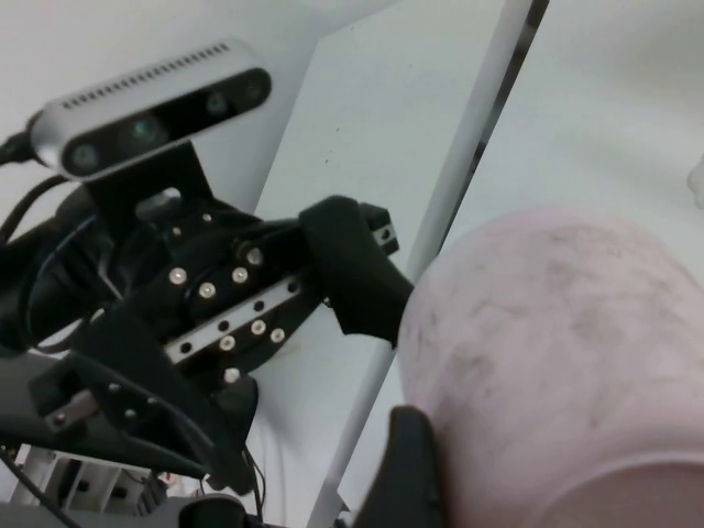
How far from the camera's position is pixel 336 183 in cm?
97.7

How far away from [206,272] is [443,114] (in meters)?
0.578

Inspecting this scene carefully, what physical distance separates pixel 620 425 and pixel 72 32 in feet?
3.635

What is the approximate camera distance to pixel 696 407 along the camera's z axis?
0.291ft

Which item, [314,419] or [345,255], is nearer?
[345,255]

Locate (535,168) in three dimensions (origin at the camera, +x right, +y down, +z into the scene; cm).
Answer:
(17.0, -10.2, 59.8)

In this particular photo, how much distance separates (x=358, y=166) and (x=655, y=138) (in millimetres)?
490

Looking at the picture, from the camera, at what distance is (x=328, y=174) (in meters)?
1.020

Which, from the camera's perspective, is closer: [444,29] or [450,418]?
[450,418]

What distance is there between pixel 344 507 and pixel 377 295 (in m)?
0.513

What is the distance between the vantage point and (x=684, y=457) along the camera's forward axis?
8.5cm

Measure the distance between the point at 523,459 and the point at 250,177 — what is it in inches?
47.44

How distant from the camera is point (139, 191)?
0.269m

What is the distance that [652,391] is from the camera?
0.301 feet

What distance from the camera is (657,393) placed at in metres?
0.091

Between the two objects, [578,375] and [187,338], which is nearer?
[578,375]

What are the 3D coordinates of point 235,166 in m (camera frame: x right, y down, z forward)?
(-0.206, -0.215, 1.235)

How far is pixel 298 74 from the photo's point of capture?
1.247 m

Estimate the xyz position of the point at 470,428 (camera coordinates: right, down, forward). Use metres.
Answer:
(0.019, 0.023, 0.104)

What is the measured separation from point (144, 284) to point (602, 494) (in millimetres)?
190

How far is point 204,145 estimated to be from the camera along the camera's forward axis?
1182 millimetres

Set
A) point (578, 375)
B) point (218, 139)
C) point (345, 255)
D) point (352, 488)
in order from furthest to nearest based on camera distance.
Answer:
point (218, 139) → point (352, 488) → point (345, 255) → point (578, 375)

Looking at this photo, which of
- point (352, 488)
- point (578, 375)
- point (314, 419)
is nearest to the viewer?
point (578, 375)
